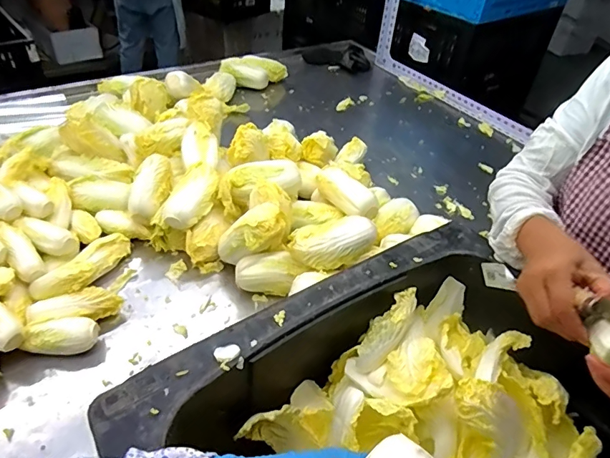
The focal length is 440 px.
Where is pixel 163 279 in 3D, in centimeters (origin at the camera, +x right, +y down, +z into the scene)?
(-24.1, 8.6, 75.5)

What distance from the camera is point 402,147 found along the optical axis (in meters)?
1.17

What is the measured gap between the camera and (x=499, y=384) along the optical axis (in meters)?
0.54

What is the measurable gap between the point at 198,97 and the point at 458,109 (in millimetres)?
810

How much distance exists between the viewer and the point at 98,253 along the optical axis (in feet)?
2.46

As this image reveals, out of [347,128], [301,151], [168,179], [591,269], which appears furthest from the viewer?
[347,128]

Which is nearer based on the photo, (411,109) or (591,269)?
(591,269)

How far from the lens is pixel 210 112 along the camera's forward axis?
38.63 inches

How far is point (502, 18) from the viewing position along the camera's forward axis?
1.44 meters

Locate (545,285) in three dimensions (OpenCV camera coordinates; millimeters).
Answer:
(259, 60, 475)

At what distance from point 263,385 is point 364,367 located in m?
0.14

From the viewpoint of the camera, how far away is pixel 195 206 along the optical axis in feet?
2.51

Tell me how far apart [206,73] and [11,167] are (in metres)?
0.75

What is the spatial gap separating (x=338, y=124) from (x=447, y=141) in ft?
1.00

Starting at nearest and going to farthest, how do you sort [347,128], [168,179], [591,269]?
[591,269] < [168,179] < [347,128]

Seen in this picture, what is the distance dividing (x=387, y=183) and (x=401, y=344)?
51.3 cm

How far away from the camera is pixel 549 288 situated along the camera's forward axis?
47.1cm

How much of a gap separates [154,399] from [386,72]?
4.656 ft

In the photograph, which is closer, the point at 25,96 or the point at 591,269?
the point at 591,269

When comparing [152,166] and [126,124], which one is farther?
[126,124]

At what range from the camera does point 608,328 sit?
44.1 cm

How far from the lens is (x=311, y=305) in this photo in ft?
1.80

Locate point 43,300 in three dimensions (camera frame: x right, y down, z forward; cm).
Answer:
(-39.3, 10.7, 66.4)
